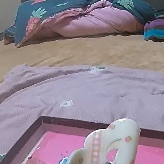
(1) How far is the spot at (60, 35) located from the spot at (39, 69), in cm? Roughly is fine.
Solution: 68 cm
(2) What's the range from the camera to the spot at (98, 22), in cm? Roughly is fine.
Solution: 122 cm
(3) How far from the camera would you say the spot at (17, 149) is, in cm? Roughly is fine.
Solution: 32 cm
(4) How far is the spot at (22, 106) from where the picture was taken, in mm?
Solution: 488 mm
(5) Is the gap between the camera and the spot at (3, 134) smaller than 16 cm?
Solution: no
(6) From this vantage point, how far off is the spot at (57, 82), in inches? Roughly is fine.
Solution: 23 in
